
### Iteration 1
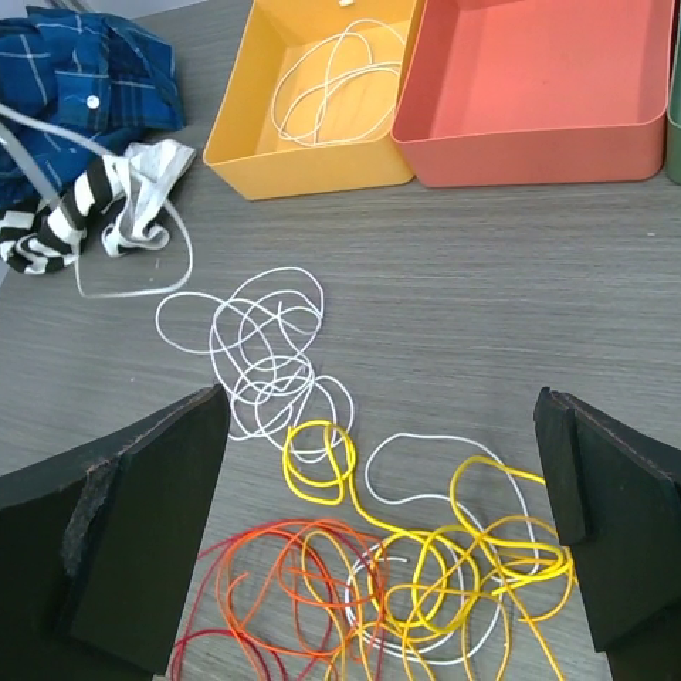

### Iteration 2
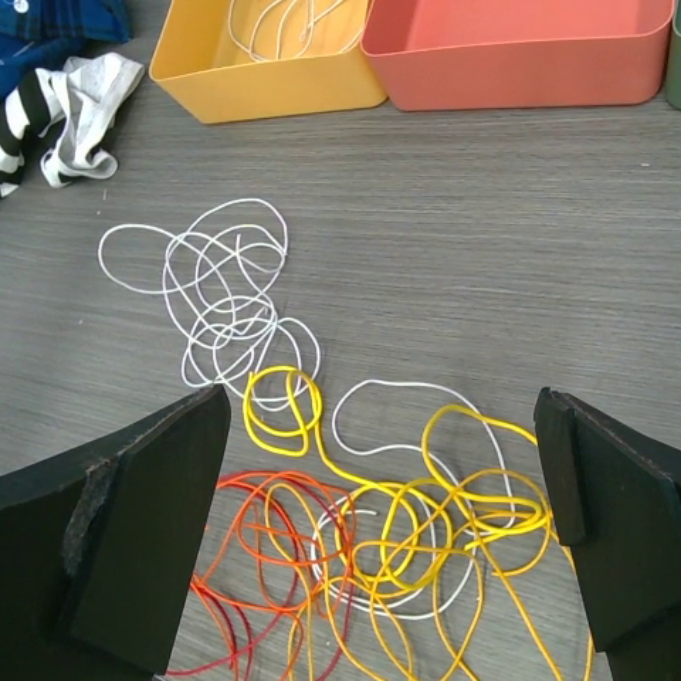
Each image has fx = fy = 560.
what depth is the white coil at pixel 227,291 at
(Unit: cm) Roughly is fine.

41

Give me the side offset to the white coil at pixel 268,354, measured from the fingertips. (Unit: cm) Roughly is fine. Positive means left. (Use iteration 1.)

+10

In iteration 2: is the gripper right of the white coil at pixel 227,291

yes

